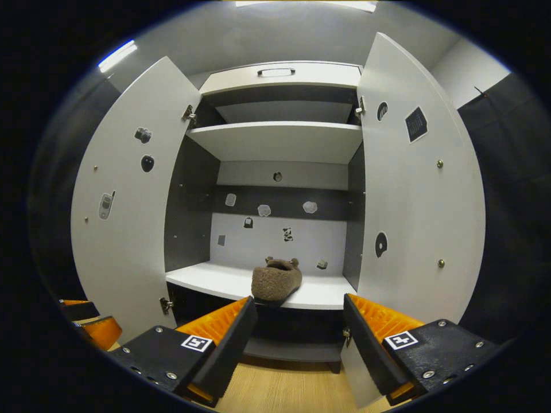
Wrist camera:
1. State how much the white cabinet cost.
The photo can't show its price.
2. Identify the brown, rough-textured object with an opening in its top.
It looks like a brown fuzzy slipper or a small shoe-shaped container.
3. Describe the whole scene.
A white cabinet stands with both doors open, showing its shelves and small stickers on the doors and back panel. A brown, rough-textured object sits on one of the shelves. Black and orange gripper fingers reach in from the bottom of the view.
4. What's the depth of the spot at 179,237 in this frame?
about 489 mm
5. Estimate how far from the lens the cabinet shelf at 205,277 is.
about 453 mm
6. What's the z-distance of the spot at 183,281 from the camera?
about 391 mm
